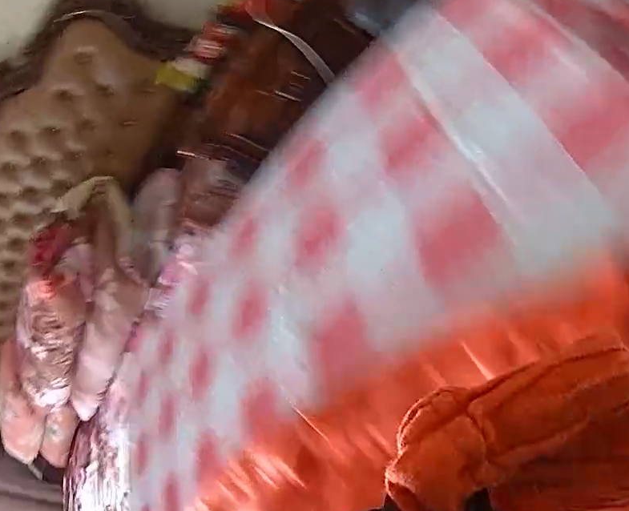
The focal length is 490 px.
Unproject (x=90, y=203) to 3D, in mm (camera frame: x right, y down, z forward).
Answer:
(-707, -191, 1450)

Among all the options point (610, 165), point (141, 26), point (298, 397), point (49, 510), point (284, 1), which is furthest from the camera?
point (49, 510)

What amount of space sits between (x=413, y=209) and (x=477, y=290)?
8.9 centimetres

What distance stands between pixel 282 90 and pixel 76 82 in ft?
2.46

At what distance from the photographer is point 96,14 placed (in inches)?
48.96

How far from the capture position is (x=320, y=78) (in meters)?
1.10

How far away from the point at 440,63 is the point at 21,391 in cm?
184.9

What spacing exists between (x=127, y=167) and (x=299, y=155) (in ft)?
4.24

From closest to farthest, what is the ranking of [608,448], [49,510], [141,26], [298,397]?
[608,448] → [298,397] → [141,26] → [49,510]

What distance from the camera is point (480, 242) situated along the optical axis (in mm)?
272

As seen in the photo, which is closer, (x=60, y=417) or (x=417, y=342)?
(x=417, y=342)

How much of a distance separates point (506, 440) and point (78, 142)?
1.72m

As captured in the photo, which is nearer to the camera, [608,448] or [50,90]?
[608,448]

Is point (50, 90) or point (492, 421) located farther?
point (50, 90)

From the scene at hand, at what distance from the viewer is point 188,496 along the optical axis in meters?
0.49

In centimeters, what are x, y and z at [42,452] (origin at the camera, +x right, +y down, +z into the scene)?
(-131.5, 79.6, 193.3)

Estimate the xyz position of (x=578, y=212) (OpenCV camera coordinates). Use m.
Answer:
(0.130, -0.026, 0.225)

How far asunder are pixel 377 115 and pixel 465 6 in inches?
5.02

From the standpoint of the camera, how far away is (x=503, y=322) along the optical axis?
230 mm

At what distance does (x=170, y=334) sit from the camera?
68.4 cm

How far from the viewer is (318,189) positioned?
0.46m

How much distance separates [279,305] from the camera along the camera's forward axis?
0.44m

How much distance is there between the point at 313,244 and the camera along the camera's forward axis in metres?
0.42
